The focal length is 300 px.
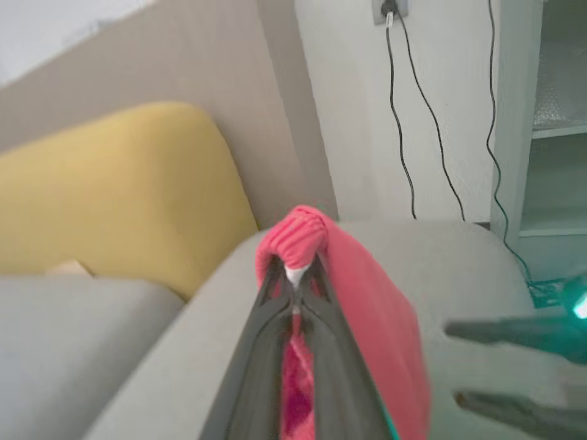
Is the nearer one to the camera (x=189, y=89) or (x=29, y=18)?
(x=189, y=89)

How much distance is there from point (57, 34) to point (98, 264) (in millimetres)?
1011

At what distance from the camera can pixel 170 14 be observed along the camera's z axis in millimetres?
685

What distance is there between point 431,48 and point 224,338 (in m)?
0.883

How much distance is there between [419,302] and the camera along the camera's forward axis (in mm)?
407

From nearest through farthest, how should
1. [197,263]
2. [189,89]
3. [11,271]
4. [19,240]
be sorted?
[197,263]
[189,89]
[19,240]
[11,271]

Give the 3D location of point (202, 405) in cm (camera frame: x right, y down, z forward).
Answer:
(-10.9, 22.2, 34.2)

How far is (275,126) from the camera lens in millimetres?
773

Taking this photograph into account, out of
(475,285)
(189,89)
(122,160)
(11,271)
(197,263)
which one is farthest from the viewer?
(11,271)

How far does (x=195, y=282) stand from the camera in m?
0.712

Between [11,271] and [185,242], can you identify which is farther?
[11,271]

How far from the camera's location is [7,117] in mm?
1100

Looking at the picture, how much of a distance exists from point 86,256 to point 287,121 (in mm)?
647

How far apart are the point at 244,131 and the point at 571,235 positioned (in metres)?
0.917

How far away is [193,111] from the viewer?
75.3 cm

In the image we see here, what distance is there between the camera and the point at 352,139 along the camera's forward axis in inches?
41.24

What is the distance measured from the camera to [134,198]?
0.629 meters

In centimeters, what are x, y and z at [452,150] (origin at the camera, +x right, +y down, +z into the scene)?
(48.2, -21.3, 90.8)

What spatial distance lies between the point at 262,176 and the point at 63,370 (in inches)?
24.40

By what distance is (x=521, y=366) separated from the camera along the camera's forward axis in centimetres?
30.2

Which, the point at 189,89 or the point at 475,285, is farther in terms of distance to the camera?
the point at 189,89

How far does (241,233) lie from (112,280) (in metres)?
0.357

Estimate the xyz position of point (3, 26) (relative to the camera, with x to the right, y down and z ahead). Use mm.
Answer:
(-1227, -824, 1215)
